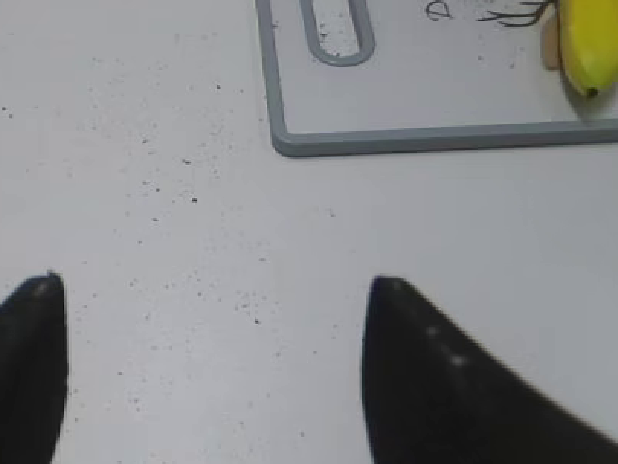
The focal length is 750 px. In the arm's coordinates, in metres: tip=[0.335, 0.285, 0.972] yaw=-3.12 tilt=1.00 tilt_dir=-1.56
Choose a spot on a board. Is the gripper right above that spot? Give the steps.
Board: pixel (443, 118)
Where the gripper would land: below the picture
Offset right in the picture ≈ 0.132 m
Offset up in the picture ≈ 0.207 m
Picture right, in the arm's axes = (cos(yaw), sin(yaw)) = (cos(-3.12), sin(-3.12)) = (-1.000, -0.022)
Picture up, in the arm's axes = (-sin(yaw), cos(yaw)) = (0.022, -1.000)
Move = offset right × picture right + offset up × picture up = 0.132 × (-1.000, -0.022) + 0.207 × (0.022, -1.000) = (-0.127, -0.210) m
Target = tip + move = (0.335, 0.285) + (-0.127, -0.210) = (0.208, 0.075) m
Distance to move = √((-0.127)² + (-0.210)²) = 0.245 m
Lined up (within 0.02 m)? 0.245 ≥ 0.02, so no
